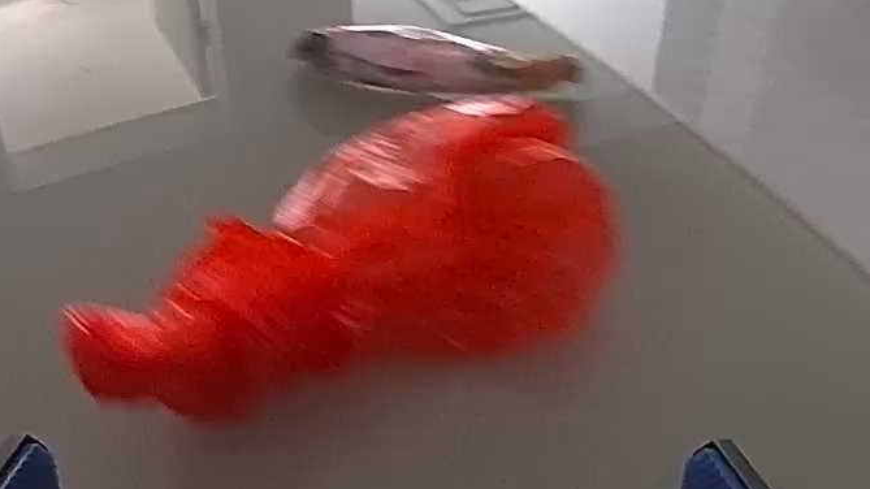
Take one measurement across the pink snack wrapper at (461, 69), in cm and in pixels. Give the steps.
Real size ≈ 11.6 cm
Edges: (298, 39), (559, 87)
Size in the image = √((559 - 298)² + (87 - 39)²) = 265 px
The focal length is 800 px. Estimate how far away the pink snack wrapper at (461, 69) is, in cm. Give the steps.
Distance from the camera = focal length × real size / size in the image = 800 × 11.6 / 265 = 35.0 cm
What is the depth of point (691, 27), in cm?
211.9
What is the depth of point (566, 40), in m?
0.39
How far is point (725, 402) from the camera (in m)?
0.22
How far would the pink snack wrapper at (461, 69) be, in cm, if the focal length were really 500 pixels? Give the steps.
Distance from the camera = focal length × real size / size in the image = 500 × 11.6 / 265 = 21.9 cm
